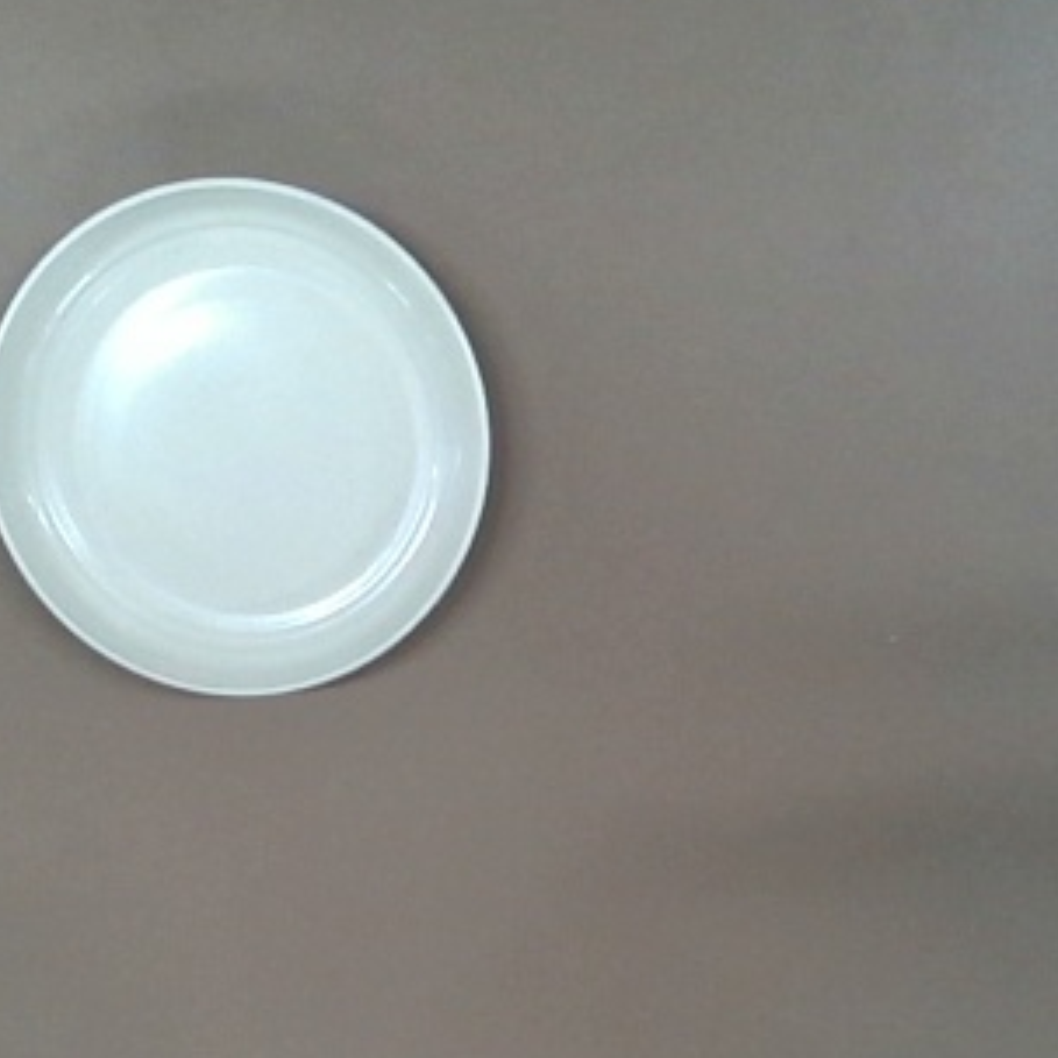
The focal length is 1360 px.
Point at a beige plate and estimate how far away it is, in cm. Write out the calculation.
Pixel: (235, 438)
Edge pixels: (233, 179), (233, 696)
Size in pixels = 696 - 179 = 517 px
Physical size ≈ 20.1 cm
Distance = focal length · physical size / size in pixels = 1360 · 20.1 / 517 = 52.9 cm
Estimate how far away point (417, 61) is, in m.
0.512
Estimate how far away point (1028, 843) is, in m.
0.594
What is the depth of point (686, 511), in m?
0.557
